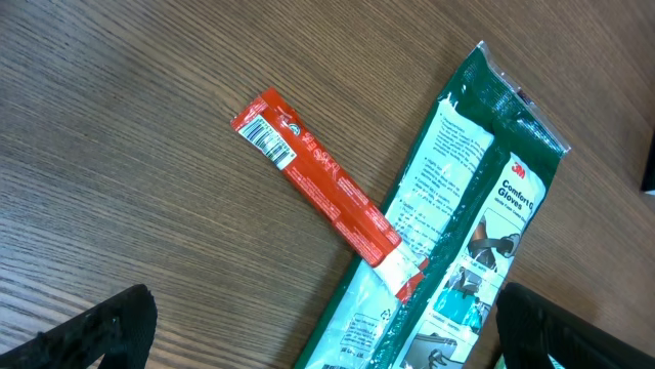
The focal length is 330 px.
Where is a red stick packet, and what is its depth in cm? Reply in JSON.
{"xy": [267, 123], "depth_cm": 19.3}
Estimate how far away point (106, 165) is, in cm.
16.9
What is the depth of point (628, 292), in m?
0.354
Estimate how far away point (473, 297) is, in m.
0.246
